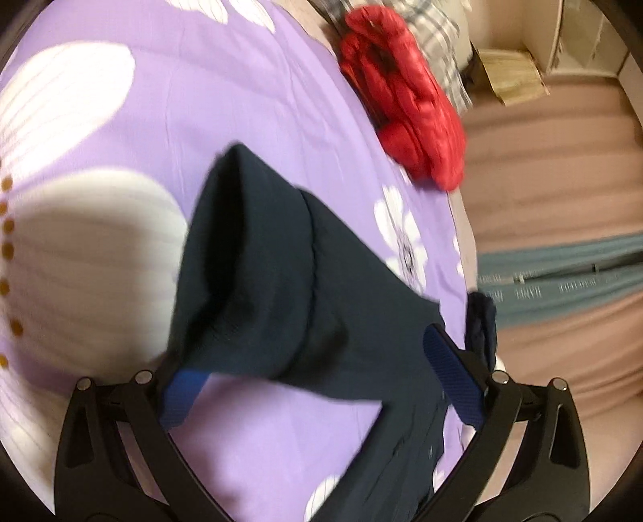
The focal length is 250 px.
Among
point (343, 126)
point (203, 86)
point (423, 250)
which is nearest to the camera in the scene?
point (203, 86)

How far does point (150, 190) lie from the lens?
0.086 meters

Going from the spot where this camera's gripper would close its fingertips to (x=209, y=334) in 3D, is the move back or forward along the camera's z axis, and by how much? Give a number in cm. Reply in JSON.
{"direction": "back", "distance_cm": 3.5}

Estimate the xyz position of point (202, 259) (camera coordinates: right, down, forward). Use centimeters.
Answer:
(-5.6, 0.2, 10.6)

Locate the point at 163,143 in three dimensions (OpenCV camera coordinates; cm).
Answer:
(-7.7, -5.4, 9.2)

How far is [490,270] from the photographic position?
46.85 inches

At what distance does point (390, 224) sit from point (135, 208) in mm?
318

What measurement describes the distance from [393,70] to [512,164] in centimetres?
127.1

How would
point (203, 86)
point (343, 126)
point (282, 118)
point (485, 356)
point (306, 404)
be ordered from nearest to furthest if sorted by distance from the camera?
1. point (203, 86)
2. point (306, 404)
3. point (282, 118)
4. point (343, 126)
5. point (485, 356)

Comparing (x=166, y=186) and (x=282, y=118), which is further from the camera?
(x=282, y=118)

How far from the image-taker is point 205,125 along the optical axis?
0.115m

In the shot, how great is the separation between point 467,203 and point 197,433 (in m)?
1.558

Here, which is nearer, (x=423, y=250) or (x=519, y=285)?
(x=423, y=250)

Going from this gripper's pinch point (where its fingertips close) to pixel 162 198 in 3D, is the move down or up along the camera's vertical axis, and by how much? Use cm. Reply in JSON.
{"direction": "up", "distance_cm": 6.0}

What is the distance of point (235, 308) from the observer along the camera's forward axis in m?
0.108

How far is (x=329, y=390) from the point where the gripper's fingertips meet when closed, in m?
0.074

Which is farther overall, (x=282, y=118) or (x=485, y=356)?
(x=485, y=356)

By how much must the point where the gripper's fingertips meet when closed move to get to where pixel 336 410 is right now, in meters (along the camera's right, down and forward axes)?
(0.012, 0.091, 0.041)

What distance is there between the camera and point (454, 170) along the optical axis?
0.521 metres

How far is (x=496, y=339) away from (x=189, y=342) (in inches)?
35.05

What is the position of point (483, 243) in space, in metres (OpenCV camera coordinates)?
(0.942, -0.070, 1.227)

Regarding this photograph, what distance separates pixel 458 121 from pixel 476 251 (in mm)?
991

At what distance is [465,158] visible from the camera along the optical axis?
1.253m

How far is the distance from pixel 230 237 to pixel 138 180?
0.178 feet

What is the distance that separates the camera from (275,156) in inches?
6.46

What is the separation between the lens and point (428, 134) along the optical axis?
0.395 metres

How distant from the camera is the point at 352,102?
12.71 inches
